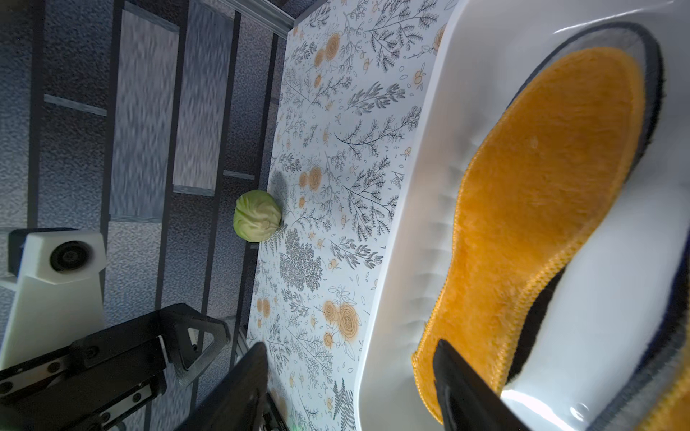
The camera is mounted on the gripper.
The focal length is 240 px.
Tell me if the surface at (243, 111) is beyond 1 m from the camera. No
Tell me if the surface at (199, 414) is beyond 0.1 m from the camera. No
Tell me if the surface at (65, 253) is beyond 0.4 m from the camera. No
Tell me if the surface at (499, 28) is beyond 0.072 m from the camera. Yes
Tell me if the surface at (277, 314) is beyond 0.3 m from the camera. Yes
